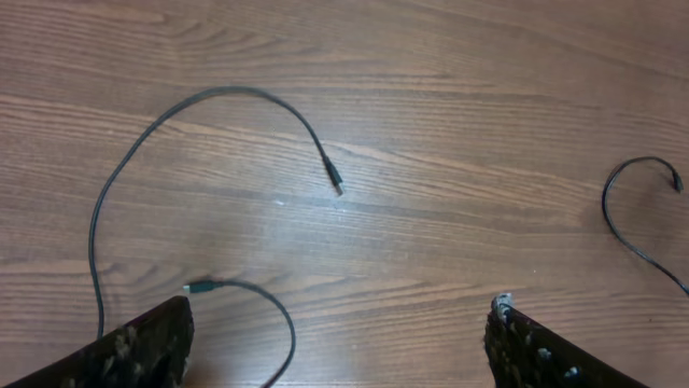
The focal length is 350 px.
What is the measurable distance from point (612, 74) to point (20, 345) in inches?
33.50

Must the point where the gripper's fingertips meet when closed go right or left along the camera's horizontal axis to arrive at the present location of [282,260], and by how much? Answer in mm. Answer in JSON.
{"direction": "left", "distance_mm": 72}

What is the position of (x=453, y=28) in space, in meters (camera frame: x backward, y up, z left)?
(-0.496, 0.237, -0.154)

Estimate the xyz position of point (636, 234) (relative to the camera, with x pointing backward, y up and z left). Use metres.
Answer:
(-0.539, -0.062, -0.453)

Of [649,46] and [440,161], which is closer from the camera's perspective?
[440,161]

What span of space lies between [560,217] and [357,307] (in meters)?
0.327

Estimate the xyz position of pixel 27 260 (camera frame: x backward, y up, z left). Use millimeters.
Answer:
(-346, -66, 318)

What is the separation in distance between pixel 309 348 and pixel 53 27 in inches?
17.75

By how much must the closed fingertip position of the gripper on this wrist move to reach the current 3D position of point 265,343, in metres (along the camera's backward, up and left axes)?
(-0.297, -0.134, 0.089)

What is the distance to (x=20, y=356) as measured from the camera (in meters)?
0.337

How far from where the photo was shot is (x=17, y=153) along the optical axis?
353mm

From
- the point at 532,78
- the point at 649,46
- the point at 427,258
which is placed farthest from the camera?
the point at 649,46

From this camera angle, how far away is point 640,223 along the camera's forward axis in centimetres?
54.3

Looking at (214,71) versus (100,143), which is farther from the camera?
(214,71)

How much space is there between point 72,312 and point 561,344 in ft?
1.427

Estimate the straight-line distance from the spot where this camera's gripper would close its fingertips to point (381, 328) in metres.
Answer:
0.358

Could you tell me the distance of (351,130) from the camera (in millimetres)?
443

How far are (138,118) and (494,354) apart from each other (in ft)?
1.367

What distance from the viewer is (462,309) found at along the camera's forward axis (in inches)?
17.90

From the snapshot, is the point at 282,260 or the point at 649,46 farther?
the point at 649,46

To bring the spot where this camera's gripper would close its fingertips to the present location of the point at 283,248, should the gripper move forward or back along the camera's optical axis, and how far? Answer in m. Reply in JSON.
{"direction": "forward", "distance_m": 0.312}

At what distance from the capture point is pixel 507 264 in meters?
0.478

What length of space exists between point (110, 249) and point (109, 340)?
360 millimetres

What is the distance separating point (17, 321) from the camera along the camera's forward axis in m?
0.339

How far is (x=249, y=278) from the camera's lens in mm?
395

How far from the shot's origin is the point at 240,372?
0.383m

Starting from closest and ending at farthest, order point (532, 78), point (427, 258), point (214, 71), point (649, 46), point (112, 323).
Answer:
point (112, 323), point (214, 71), point (427, 258), point (532, 78), point (649, 46)
